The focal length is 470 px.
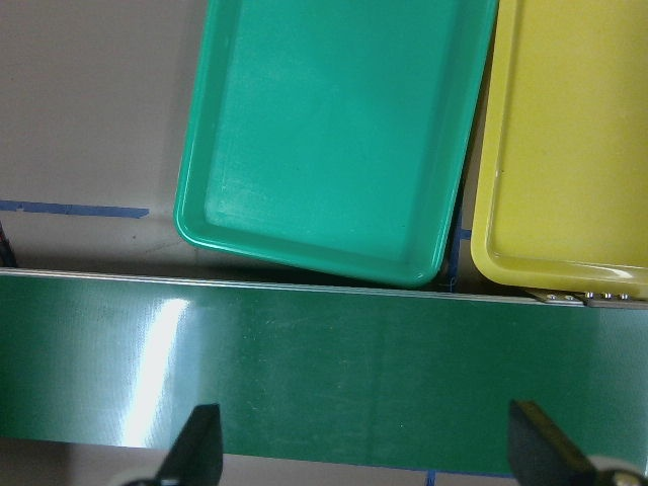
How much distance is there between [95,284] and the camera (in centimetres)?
40.1

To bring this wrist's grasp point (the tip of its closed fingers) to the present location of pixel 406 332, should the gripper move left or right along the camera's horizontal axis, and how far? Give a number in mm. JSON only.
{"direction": "right", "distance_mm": 55}

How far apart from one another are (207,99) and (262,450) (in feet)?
1.040

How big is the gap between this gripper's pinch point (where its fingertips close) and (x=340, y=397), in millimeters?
251

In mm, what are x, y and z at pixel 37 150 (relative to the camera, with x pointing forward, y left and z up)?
(465, 286, 92)

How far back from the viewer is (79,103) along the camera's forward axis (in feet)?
1.506

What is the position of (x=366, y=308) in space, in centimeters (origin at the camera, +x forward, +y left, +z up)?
(39.2, -3.3, -5.4)

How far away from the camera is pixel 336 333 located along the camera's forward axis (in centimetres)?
39.5

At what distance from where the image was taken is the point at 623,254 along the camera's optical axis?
0.446 metres

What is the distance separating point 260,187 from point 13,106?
259mm

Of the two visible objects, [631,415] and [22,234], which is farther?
[22,234]

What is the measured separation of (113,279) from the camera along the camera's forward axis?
1.311 feet

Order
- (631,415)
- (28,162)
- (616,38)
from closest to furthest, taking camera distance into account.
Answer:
(631,415) < (616,38) < (28,162)

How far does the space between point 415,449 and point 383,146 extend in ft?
0.893

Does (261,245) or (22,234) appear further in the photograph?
(22,234)

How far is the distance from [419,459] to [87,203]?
0.394 metres

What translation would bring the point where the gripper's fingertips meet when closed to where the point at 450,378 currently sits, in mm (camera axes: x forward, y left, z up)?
(234, -92, -55)

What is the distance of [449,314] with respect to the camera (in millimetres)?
390

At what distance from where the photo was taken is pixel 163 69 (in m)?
0.452

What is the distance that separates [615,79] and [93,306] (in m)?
0.509

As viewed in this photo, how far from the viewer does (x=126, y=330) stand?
0.403 meters

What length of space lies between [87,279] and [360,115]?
28.4 centimetres

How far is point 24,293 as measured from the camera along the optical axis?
0.404m

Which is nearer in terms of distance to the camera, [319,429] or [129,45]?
[319,429]

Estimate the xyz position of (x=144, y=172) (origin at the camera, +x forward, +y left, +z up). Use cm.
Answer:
(46.2, 17.8, 6.9)

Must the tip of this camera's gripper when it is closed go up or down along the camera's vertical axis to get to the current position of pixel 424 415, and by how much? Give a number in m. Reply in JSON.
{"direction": "down", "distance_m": 0.088}

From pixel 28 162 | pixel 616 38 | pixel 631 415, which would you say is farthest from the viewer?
pixel 28 162
